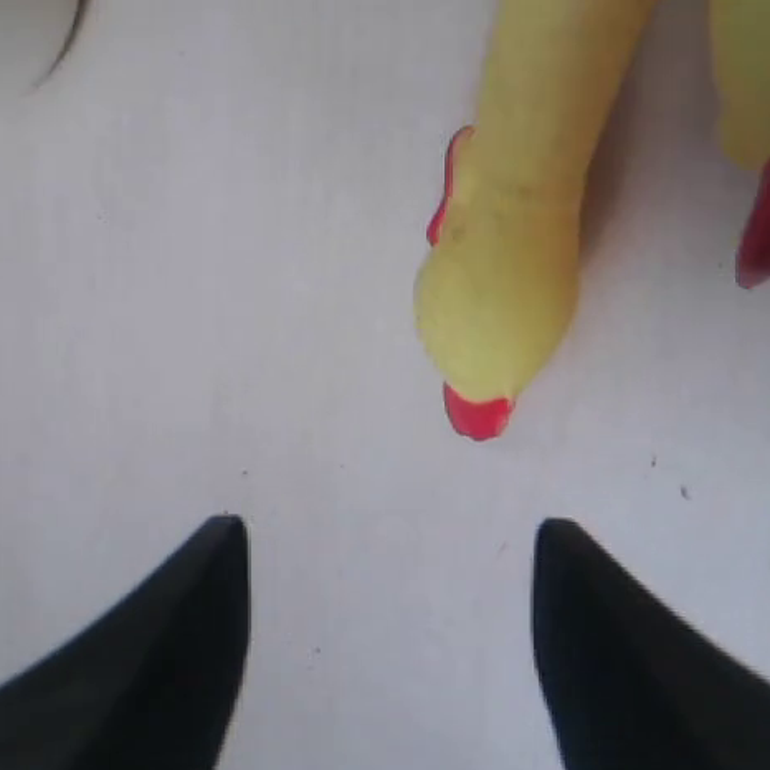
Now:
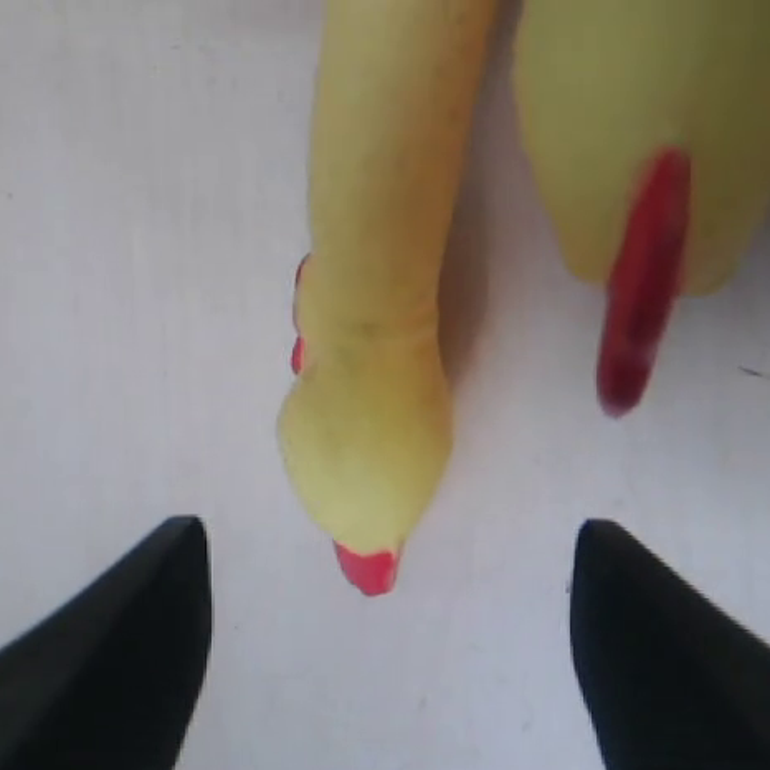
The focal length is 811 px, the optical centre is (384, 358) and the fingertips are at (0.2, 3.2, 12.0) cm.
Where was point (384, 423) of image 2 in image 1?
[522, 282]
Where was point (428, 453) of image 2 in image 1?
[554, 316]
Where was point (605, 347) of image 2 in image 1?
[756, 216]
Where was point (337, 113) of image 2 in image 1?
out of view
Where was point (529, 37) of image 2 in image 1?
out of view
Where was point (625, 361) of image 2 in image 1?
out of view
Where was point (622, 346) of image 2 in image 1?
out of view
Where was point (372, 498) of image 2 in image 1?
[498, 348]
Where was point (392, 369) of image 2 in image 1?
[537, 233]
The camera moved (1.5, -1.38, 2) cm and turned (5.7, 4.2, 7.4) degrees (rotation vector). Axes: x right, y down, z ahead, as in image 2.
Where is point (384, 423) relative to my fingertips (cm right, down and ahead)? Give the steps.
Same point in image 1: (522, 282)
Lens distortion: small
Corrected for the turn = (522, 282) rotated by (-5.7, -4.2, -7.4) degrees = (455, 350)
Disparity in y = 350 − 423 = -73 px
Pixels from centre = 350 − 358 = -8 px
Depth = (focal length × move down − pixels from centre × move ahead) / disparity = (811 × (-1.38) − (-8) × 2) / (-73) = (-1119.18 − (-16)) / (-73) = -1103.18 / (-73) = 15.1 cm
Right of the camera = (x − centre x) × depth / focal length = (384 − 384) × 15.1 / 811 = 0.0 cm
Down from the camera = (y − centre y) × depth / focal length = (423 − 358) × 15.1 / 811 = 1.2 cm
Offset = (right, down, depth) − fingertips = (0.0, 1.2, 15.1) − (0.2, 3.2, 12.0) = (-0.2, -2.0, 3.1) cm
Is that point where the fingertips would close? no
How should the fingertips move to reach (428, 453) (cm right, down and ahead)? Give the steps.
Same point in image 1: (554, 316)
Lens distortion: small
Corrected for the turn = (554, 316) rotated by (-5.7, -4.2, -7.4) degrees = (491, 379)
Disparity in y = 379 − 453 = -74 px
Pixels from centre = 379 − 358 = 21 px
Depth = (focal length × move down − pixels from centre × move ahead) / disparity = (811 × (-1.38) − 21 × 2) / (-74) = (-1119.18 − 42) / (-74) = -1161.18 / (-74) = 15.7 cm
Right of the camera = (x − centre x) × depth / focal length = (428 − 384) × 15.7 / 811 = 0.9 cm
Down from the camera = (y − centre y) × depth / focal length = (453 − 358) × 15.7 / 811 = 1.8 cm
Offset = (right, down, depth) − fingertips = (0.9, 1.8, 15.7) − (0.2, 3.2, 12.0) = (0.7, -1.4, 3.7) cm
Is that point where the fingertips would close? no
